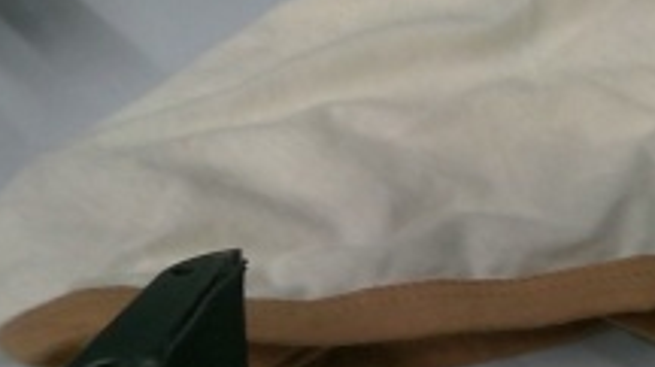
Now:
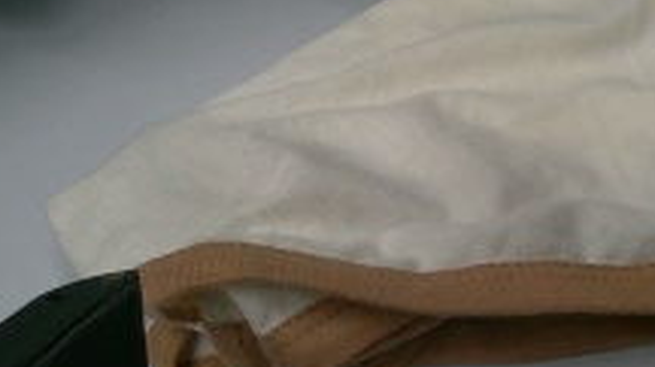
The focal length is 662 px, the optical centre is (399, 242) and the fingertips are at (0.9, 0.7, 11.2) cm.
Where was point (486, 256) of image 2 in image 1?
[372, 279]
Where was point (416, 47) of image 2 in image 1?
[310, 55]
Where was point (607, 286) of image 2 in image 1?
[492, 302]
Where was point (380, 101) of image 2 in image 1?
[273, 116]
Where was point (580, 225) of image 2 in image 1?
[467, 241]
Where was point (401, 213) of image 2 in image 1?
[290, 238]
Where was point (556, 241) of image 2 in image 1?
[442, 259]
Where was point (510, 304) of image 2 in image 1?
[395, 329]
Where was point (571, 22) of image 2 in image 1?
[465, 22]
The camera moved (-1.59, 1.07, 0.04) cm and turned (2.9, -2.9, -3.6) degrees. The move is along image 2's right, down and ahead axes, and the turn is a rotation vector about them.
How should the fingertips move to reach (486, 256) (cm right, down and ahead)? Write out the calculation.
Same point in image 1: (372, 279)
Lens distortion: small
Without the rotation = (372, 279) rotated by (-2.9, 2.9, 3.6) degrees = (402, 312)
Parallax in x = 402 - 486 = -84 px
Pixels from centre = 402 - 399 = 3 px
Depth = (focal length * move right - pixels from centre * move ahead) / parallax = (662 * (-1.59) - 3 * 0.04) / (-84) = (-1052.58 - 0.12) / (-84) = -1052.7 / (-84) = 12.5 cm
Right of the camera = (x - centre x) * depth / focal length = (486 - 399) * 12.5 / 662 = 1.6 cm
Down from the camera = (y - centre y) * depth / focal length = (256 - 242) * 12.5 / 662 = 0.3 cm
From the fingertips = (right, down, depth) - fingertips = (1.6, 0.3, 12.5) - (0.9, 0.7, 11.2) = (0.7, -0.4, 1.3) cm
If I closed now, would that point be between the fingertips? maybe
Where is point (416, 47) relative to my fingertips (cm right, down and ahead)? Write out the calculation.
Same point in image 1: (310, 55)
Lens distortion: small
Without the rotation = (310, 55) rotated by (-2.9, 2.9, 3.6) degrees = (355, 87)
Parallax in x = 355 - 416 = -61 px
Pixels from centre = 355 - 399 = -44 px
Depth = (focal length * move right - pixels from centre * move ahead) / parallax = (662 * (-1.59) - (-44) * 0.04) / (-61) = (-1052.58 - (-1.76)) / (-61) = -1050.82 / (-61) = 17.2 cm
Right of the camera = (x - centre x) * depth / focal length = (416 - 399) * 17.2 / 662 = 0.4 cm
Down from the camera = (y - centre y) * depth / focal length = (47 - 242) * 17.2 / 662 = -5.1 cm
From the fingertips = (right, down, depth) - fingertips = (0.4, -5.1, 17.2) - (0.9, 0.7, 11.2) = (-0.5, -5.8, 6.0) cm
If I closed now, would that point be between the fingertips? no
